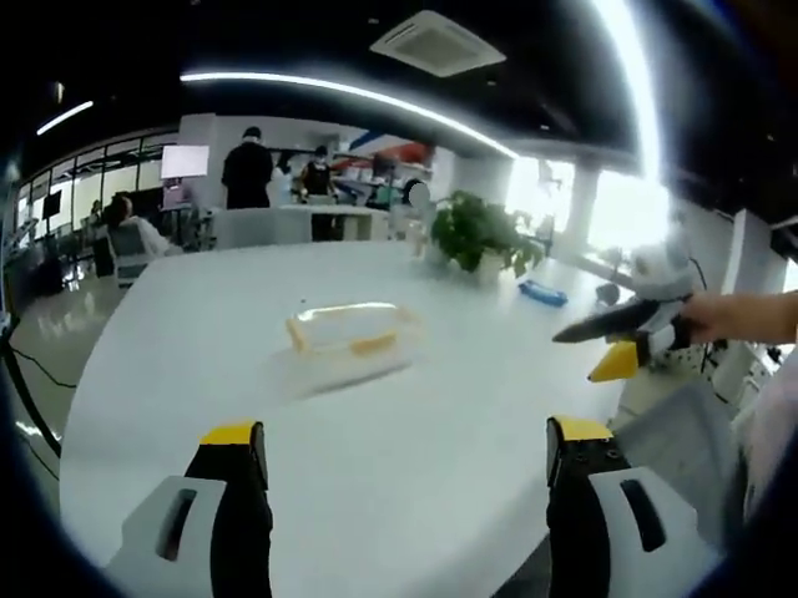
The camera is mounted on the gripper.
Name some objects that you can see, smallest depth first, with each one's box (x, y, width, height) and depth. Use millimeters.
- green potted plant: [430, 191, 114, 87], 772 mm
- blue plastic object: [519, 280, 50, 28], 827 mm
- white desk: [279, 204, 110, 36], 3518 mm

